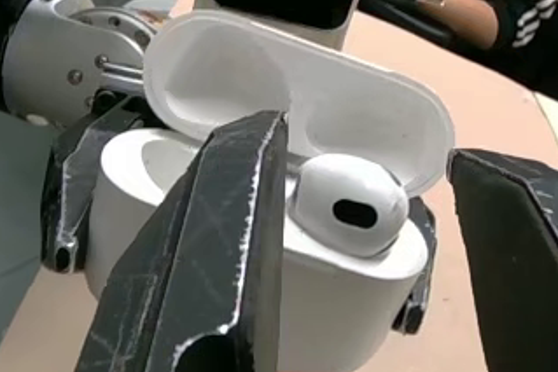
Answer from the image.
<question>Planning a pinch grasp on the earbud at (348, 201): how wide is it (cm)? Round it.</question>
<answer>2</answer>
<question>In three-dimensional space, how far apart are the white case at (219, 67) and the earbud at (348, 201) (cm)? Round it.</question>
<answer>4</answer>
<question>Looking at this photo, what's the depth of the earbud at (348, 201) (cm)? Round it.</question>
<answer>11</answer>
